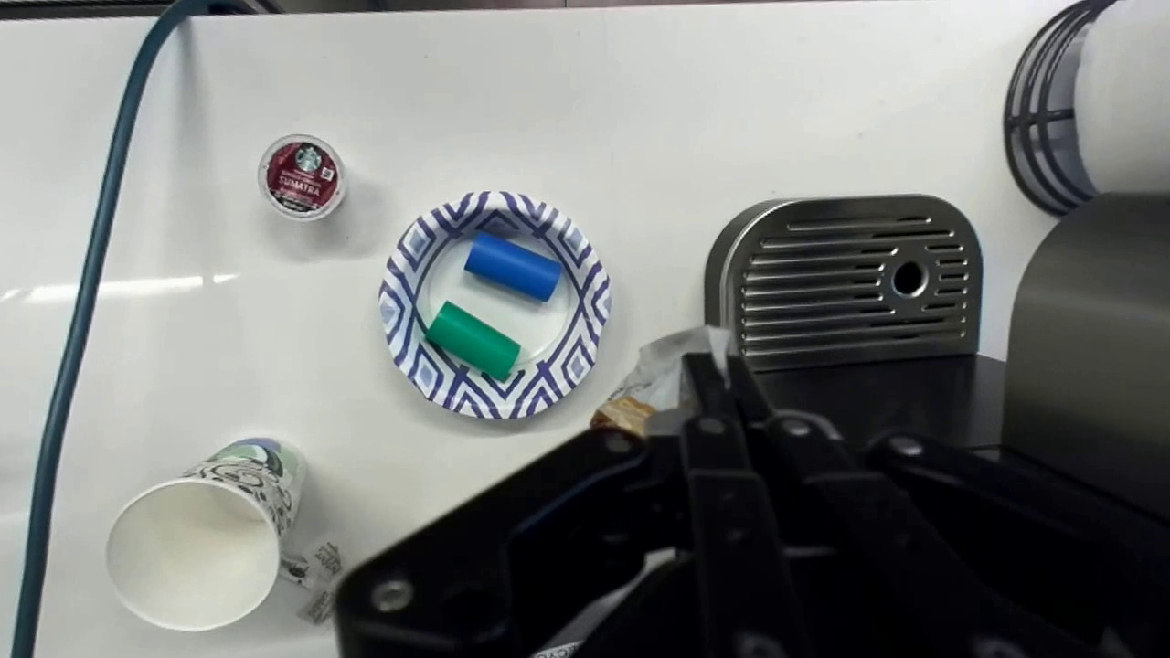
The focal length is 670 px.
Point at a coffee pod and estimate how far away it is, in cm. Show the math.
Position in the image: (303, 176)
Opposite edges: (271, 203), (333, 153)
Span in the image = √((333 - 271)² + (203 - 153)²) = 80 px
Real span ≈ 4.8 cm
Distance from the camera = focal length · real span / span in the image = 670 · 4.8 / 80 = 40.2 cm
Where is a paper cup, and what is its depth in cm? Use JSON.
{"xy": [196, 553], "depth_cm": 41.2}
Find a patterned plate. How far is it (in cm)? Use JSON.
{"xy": [586, 366], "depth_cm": 45.6}
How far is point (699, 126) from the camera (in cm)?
47.7
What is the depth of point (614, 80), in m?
0.463
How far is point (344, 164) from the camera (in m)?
0.443
